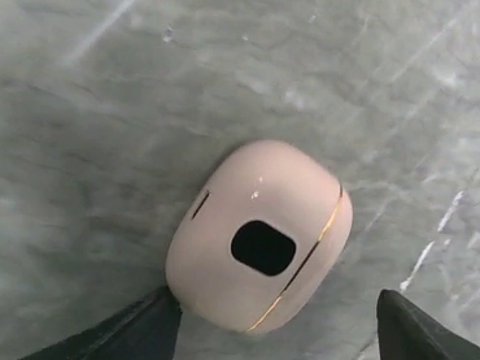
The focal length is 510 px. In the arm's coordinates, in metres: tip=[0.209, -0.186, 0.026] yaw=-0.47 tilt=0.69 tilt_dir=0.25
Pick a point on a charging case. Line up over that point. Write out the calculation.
Charging case: pixel (261, 237)
Where the gripper would land: (275, 297)
Offset right in the image ≈ -0.006 m
Offset up in the image ≈ 0.024 m
Image right, in the arm's axes = (cos(yaw), sin(yaw)) = (cos(-0.47), sin(-0.47)) = (0.892, -0.453)
Image up, in the arm's axes = (-sin(yaw), cos(yaw)) = (0.453, 0.892)
Move = offset right * image right + offset up * image up = -0.006 * (0.892, -0.453) + 0.024 * (0.453, 0.892) = (0.006, 0.024) m
New position = tip + move = (0.209, -0.186) + (0.006, 0.024) = (0.215, -0.162) m
Length of the move = sqrt(0.006^2 + 0.024^2) = 0.025 m
Lined up before the move (within 0.02 m)? 0.025 >= 0.02, so no
